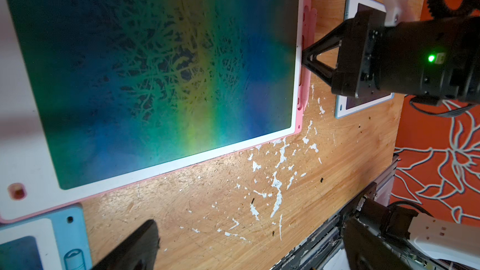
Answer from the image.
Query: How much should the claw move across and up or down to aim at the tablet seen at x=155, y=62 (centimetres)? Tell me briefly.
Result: Just 7.4 cm to the left and 6.2 cm up.
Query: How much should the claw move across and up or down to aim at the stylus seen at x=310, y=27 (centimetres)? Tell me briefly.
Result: Just 8.0 cm to the right and 8.3 cm up.
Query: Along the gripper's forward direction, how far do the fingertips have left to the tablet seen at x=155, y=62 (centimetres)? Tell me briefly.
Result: It's 8.8 cm.
